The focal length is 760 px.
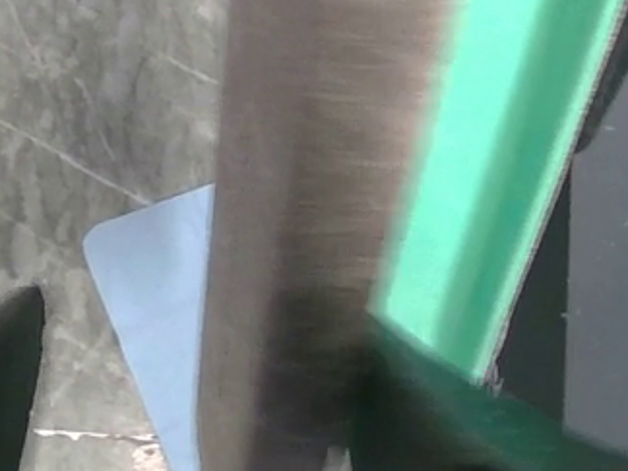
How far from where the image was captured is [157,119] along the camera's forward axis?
392 millimetres

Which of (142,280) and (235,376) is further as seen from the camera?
(142,280)

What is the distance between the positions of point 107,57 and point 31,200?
85 mm

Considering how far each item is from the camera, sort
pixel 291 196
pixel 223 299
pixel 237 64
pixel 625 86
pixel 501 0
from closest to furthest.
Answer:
pixel 291 196, pixel 237 64, pixel 223 299, pixel 501 0, pixel 625 86

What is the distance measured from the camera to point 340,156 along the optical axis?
0.095 metres

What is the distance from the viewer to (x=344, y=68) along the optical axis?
0.290 feet

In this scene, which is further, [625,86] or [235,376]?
[625,86]

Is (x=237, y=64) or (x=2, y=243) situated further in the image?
(x=2, y=243)

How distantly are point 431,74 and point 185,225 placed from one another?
1.032 feet

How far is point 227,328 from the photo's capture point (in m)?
0.143

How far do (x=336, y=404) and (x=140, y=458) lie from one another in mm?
277

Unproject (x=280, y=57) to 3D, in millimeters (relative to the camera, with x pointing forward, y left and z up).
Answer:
(101, 5, 24)

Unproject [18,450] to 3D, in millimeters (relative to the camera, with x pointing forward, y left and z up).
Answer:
(128, 52, -38)

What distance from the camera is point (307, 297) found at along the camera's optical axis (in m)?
0.110

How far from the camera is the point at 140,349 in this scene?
37.7 cm

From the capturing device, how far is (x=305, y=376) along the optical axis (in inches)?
4.70

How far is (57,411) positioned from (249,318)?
0.880ft

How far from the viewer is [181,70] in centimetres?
40.0

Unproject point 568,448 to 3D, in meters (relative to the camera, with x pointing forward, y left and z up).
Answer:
(0.082, -0.026, -0.022)

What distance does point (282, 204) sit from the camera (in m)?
0.102

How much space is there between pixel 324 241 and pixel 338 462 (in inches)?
1.93

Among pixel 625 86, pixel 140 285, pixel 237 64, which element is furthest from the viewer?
pixel 625 86

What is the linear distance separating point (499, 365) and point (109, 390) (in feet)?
0.751
